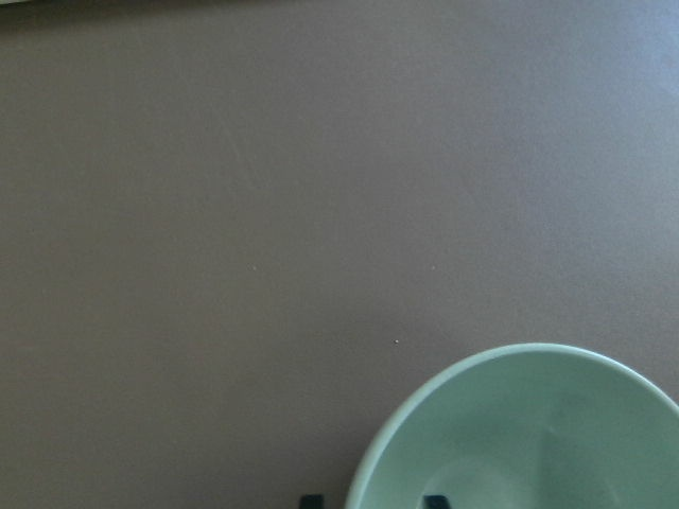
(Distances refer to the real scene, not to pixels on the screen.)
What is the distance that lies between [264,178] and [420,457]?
0.425 feet

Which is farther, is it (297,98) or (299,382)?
(297,98)

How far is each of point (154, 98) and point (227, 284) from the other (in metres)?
0.088

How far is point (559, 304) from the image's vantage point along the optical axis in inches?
8.91

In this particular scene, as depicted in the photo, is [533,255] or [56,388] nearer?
[56,388]

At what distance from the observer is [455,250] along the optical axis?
22.3 centimetres

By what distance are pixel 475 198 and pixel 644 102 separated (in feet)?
0.396

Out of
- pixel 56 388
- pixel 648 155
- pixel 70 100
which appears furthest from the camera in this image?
pixel 648 155

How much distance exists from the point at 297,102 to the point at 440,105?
7.0cm

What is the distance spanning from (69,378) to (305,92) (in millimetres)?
153

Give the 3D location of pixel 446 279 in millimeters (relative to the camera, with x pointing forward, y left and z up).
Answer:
(219, -47, -10)

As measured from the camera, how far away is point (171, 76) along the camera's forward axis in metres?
0.217

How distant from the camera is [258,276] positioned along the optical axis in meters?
0.203

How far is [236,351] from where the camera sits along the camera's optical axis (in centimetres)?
19.4

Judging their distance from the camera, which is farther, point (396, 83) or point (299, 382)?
point (396, 83)

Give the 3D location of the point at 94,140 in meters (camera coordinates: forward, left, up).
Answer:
(0.204, 0.101, 0.048)

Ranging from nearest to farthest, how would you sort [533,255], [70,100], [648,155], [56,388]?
1. [56,388]
2. [70,100]
3. [533,255]
4. [648,155]

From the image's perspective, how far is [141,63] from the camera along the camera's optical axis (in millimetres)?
216

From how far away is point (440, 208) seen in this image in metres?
0.227

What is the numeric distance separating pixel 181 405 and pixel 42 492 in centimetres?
5.3

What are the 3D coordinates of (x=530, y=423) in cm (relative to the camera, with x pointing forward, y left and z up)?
(18.9, -7.3, -6.4)

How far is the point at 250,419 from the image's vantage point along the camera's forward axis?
0.189 meters

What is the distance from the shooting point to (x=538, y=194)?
239 millimetres
